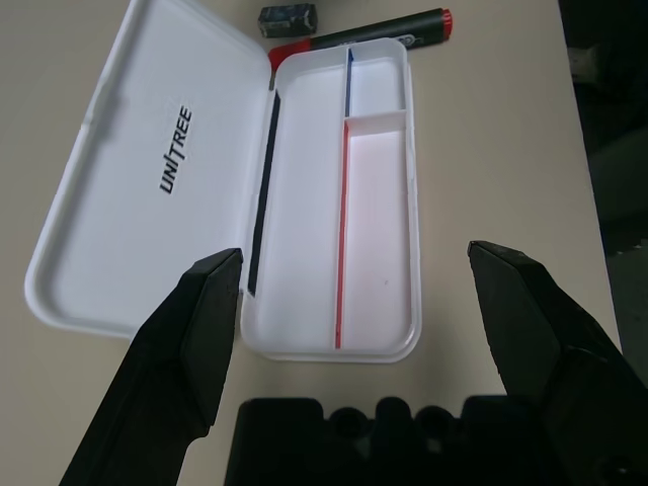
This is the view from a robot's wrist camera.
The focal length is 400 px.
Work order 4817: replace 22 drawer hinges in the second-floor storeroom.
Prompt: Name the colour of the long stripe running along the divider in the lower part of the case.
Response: The long stripe is red.

Prompt: Need the farther of the small dark eraser block at (289,15) and point (113,319) from the camera.
Response: The small dark eraser block at (289,15)

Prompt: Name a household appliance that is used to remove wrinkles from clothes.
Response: An iron.

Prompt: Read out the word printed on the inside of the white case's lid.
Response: The lid has the word UNITREE printed on it.

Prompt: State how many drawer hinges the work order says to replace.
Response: The work order says to replace 22 drawer hinges.

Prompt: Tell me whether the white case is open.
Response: Yes, it's open.

